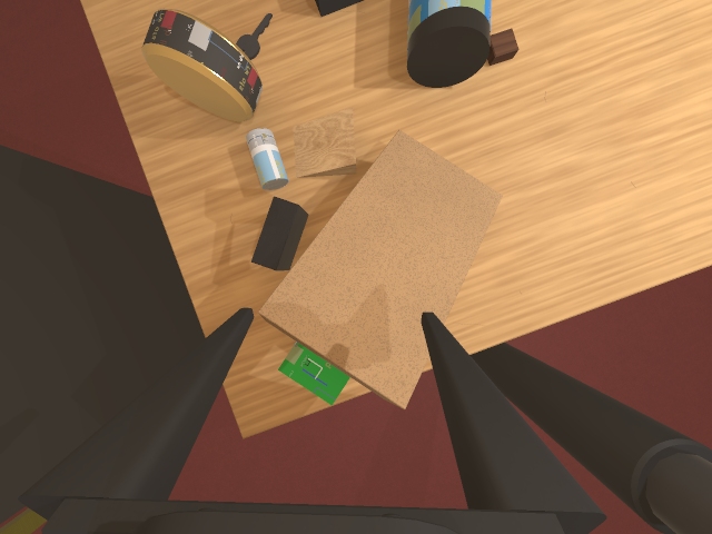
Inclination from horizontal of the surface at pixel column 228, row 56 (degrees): 50
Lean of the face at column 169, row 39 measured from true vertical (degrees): 90
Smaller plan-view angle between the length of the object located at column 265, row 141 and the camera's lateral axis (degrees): 71
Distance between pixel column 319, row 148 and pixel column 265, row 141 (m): 0.050
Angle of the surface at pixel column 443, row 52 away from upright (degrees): 0
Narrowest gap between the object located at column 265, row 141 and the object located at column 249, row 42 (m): 0.084
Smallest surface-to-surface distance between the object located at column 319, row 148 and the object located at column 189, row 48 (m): 0.037
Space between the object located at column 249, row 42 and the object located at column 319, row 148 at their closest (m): 0.081
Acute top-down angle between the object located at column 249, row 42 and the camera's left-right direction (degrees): 54
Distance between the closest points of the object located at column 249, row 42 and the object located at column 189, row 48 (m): 0.030
